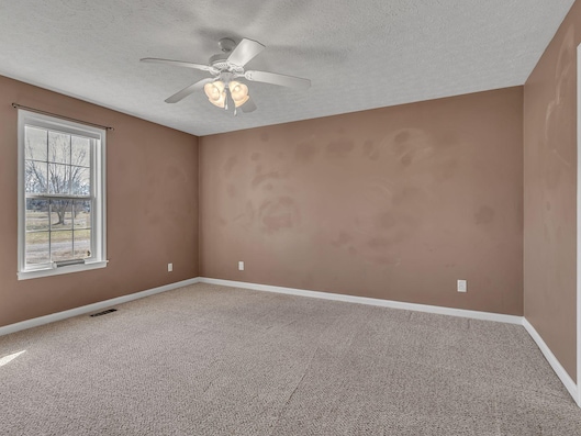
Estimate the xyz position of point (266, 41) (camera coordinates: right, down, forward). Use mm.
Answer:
(-187, -1339, 2323)

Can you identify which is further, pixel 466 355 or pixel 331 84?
pixel 331 84

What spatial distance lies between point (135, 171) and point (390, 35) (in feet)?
11.4

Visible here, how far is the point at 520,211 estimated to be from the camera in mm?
3305

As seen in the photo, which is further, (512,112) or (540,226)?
(512,112)

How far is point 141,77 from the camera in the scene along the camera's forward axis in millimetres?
2900

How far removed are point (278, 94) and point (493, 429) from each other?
10.7 feet

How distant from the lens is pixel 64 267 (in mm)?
3369

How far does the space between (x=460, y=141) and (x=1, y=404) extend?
4.50 m

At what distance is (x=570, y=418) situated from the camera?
70.8 inches

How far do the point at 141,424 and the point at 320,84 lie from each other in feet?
10.3

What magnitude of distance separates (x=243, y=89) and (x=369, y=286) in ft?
9.38

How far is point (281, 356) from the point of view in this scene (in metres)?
2.53

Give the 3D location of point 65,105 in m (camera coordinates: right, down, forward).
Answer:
(-2.53, -1.26, 3.36)

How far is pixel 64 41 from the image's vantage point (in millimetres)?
2265

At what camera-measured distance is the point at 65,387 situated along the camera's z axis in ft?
6.65

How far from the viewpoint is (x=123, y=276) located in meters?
4.03

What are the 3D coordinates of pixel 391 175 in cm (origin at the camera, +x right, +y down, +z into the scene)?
(124, -53, 386)

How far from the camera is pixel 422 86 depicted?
10.7 ft

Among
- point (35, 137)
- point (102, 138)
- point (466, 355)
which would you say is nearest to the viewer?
point (466, 355)

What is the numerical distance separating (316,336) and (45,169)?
3358 mm

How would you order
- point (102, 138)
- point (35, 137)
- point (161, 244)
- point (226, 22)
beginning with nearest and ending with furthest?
point (226, 22) < point (35, 137) < point (102, 138) < point (161, 244)

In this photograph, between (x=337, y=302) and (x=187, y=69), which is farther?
(x=337, y=302)
